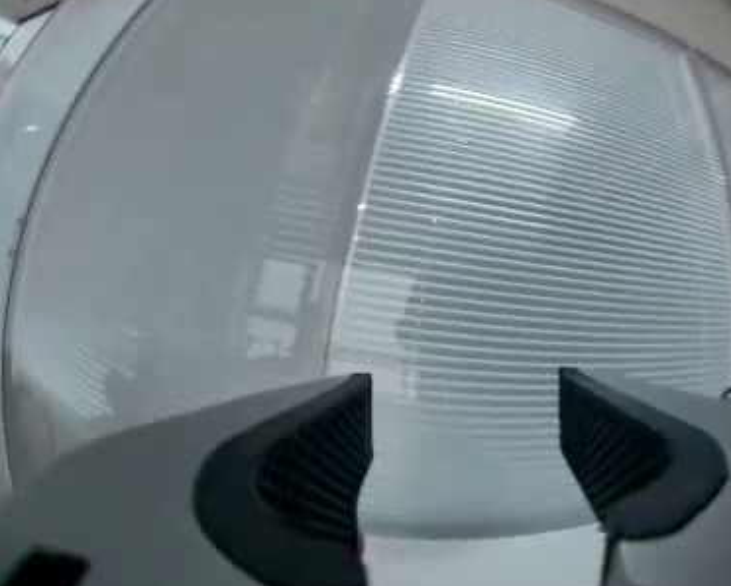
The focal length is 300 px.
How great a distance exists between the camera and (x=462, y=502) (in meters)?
0.517

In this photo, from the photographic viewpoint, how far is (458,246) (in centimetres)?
54.0

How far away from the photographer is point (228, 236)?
1.959 feet

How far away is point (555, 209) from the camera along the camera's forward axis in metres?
0.511

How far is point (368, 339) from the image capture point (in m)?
0.554

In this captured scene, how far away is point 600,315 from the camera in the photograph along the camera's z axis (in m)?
0.487

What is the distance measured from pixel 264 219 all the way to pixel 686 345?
0.980 meters

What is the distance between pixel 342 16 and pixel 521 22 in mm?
506

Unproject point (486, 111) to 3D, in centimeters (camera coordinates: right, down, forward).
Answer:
(24.9, -40.6, 54.1)

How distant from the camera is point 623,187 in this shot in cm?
47.9

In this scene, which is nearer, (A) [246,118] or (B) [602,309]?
(B) [602,309]

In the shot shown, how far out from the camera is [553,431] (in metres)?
0.499

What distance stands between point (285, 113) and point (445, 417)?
0.701m

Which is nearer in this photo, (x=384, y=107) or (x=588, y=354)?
(x=588, y=354)

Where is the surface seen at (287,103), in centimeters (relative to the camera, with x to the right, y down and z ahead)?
(-19.7, -40.7, 60.2)

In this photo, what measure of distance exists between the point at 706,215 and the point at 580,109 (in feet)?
1.558

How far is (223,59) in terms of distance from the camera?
637mm

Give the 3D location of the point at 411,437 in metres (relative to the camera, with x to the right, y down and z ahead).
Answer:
(0.072, 0.267, 0.536)

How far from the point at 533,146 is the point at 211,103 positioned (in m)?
0.765

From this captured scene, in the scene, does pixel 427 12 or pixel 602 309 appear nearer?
pixel 602 309

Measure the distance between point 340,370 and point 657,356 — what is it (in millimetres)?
673
